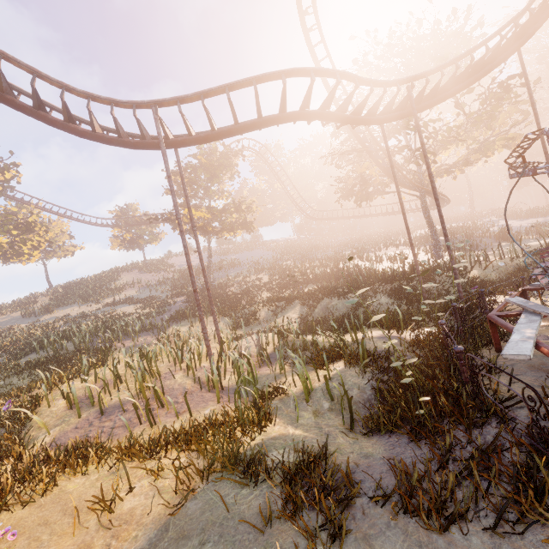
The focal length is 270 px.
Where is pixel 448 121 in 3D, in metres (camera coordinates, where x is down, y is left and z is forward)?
(-15.84, -17.97, 28.39)

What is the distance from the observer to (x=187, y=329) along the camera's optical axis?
60.2ft

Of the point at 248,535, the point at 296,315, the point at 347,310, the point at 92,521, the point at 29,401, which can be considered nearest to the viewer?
the point at 248,535

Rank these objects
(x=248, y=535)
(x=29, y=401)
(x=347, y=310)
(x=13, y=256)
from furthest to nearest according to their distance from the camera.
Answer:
(x=13, y=256) > (x=347, y=310) > (x=29, y=401) > (x=248, y=535)

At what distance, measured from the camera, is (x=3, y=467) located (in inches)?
262

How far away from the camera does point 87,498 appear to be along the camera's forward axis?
453 cm

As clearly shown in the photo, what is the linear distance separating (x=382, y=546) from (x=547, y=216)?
49.6m

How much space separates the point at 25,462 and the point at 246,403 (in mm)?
4587

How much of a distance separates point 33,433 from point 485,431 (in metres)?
10.4

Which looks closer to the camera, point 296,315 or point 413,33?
point 296,315

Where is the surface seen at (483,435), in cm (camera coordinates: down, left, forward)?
(225, -292, 384)

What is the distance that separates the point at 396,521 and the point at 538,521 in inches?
48.3

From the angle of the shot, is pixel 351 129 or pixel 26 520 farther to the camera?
pixel 351 129

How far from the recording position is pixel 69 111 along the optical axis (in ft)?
31.5

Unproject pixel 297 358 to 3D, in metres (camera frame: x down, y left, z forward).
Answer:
(2.16, -0.59, 7.07)

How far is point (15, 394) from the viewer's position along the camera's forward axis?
10336mm

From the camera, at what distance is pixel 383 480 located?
11.5 ft

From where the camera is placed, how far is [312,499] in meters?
3.44

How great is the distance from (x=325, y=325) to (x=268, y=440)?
422 inches

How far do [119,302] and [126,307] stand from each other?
2736 mm

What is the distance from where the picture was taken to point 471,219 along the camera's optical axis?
152ft

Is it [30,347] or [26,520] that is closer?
[26,520]

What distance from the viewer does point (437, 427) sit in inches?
156
